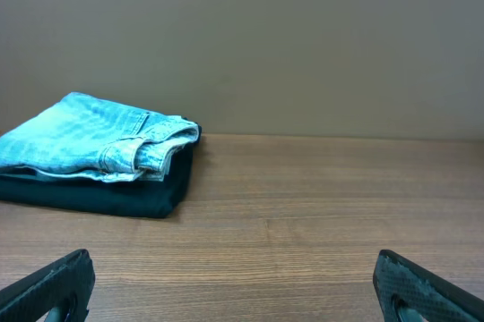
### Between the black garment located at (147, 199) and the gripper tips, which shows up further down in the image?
The gripper tips

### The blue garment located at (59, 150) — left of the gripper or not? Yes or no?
Yes

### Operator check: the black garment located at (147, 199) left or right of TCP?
Left

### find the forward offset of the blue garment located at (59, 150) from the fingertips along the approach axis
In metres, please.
0.276 metres

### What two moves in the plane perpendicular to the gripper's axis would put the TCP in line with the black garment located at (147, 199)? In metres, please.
0.114 metres left; 0.136 metres down

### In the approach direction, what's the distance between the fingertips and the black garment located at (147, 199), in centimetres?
24.3 centimetres

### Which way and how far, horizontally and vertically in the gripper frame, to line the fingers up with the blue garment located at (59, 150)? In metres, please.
0.233 metres left; 0.082 metres down

